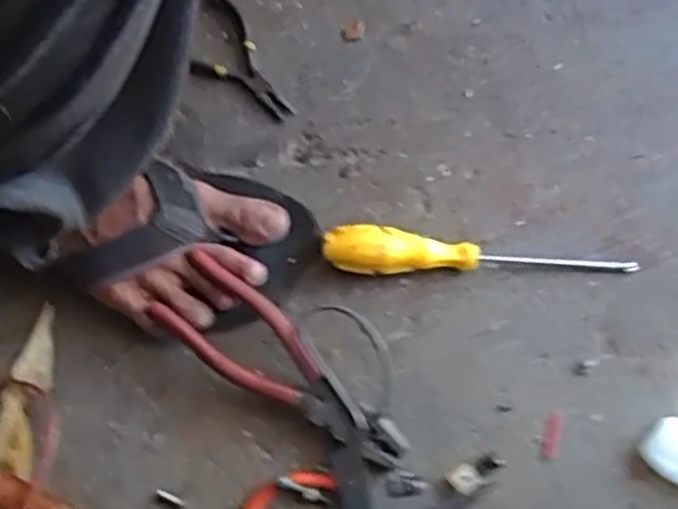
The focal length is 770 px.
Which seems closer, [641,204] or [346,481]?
[346,481]

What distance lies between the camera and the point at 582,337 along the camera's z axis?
54.7cm

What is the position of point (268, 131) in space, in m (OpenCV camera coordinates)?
(-0.054, -0.093, 0.589)

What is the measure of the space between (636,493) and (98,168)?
1.323ft

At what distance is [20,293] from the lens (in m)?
0.56

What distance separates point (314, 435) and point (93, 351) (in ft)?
0.55

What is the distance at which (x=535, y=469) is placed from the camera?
20.57 inches

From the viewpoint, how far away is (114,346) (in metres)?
0.55

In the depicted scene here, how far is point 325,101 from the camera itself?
1.952ft

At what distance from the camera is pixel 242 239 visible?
1.788 feet

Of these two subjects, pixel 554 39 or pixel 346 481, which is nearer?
pixel 346 481

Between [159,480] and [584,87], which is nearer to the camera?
[159,480]

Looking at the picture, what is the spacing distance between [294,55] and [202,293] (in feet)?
0.68

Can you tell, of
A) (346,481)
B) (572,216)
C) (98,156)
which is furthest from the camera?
(572,216)

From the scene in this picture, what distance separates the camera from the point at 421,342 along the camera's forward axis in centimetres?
54.3

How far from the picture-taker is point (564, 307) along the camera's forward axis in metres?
0.55

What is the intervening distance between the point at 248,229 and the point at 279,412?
5.09 inches

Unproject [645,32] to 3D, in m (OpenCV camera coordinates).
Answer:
(0.240, -0.174, 0.603)

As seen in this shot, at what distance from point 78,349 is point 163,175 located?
0.454ft

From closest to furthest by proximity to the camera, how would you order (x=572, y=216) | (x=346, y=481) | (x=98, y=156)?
(x=98, y=156) < (x=346, y=481) < (x=572, y=216)

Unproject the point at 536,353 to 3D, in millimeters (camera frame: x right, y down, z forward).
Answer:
(139, 69, 542)

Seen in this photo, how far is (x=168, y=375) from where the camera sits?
54.0cm

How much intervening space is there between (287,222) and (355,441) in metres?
0.16
